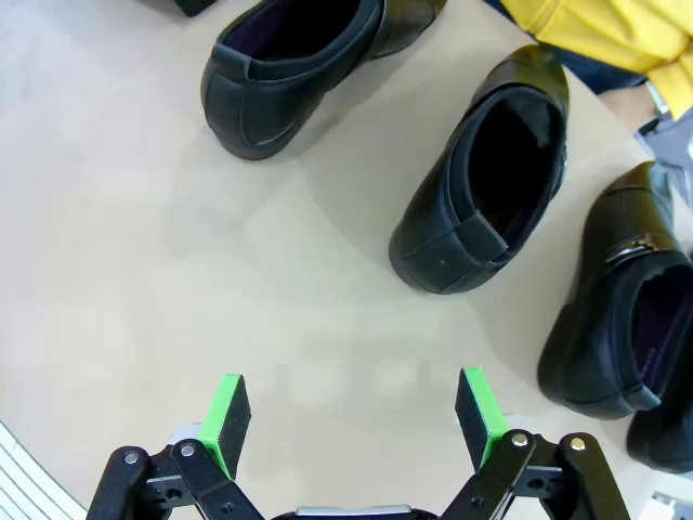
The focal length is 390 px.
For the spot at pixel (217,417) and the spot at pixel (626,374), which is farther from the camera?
the spot at pixel (626,374)
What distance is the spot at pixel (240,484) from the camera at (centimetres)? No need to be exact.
roughly 23 cm
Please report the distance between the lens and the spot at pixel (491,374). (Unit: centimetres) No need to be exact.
roughly 27 cm
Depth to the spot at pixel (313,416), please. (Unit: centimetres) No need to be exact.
roughly 25 cm
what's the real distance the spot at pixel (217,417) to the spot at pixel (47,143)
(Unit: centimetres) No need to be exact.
roughly 29 cm
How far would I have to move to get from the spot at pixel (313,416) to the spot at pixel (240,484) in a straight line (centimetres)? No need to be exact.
roughly 7 cm
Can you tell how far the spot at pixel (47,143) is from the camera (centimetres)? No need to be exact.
roughly 25 cm
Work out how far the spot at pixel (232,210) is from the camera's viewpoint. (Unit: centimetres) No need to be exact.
roughly 26 cm
